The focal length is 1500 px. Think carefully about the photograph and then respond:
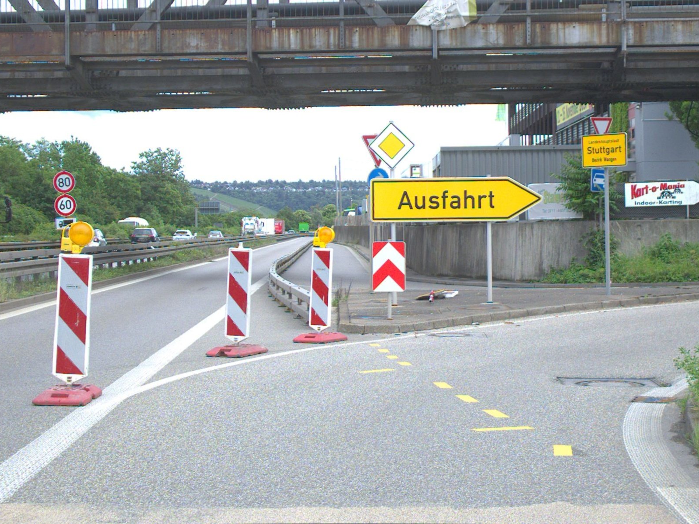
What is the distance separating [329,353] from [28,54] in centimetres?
2535

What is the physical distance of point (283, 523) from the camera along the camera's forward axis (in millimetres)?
7923

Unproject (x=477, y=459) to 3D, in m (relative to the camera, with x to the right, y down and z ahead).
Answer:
(0.87, 1.32, 10.11)

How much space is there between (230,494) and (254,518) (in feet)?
2.69

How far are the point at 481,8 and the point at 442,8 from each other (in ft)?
3.36

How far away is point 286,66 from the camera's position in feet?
139

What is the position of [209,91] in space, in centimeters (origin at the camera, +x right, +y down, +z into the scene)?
(-403, -491, 4322)

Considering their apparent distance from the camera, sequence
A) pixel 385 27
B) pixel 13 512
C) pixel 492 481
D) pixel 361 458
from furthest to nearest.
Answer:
1. pixel 385 27
2. pixel 361 458
3. pixel 492 481
4. pixel 13 512

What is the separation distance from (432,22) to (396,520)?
109 ft

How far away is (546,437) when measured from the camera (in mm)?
11160

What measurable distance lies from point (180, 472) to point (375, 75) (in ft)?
111

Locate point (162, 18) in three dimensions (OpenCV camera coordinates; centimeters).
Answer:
(-542, -700, 4328)

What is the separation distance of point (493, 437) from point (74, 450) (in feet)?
10.2

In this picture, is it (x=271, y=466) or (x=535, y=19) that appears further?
(x=535, y=19)

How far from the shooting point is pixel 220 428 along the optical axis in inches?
452

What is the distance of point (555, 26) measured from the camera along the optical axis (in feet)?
131

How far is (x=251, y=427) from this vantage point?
11535mm

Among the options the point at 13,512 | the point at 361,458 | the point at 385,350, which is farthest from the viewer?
the point at 385,350

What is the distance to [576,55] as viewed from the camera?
136ft

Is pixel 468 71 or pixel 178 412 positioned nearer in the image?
pixel 178 412

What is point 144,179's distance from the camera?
42.4ft

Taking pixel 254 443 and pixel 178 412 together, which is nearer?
pixel 254 443

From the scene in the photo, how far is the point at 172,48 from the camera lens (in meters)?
40.8
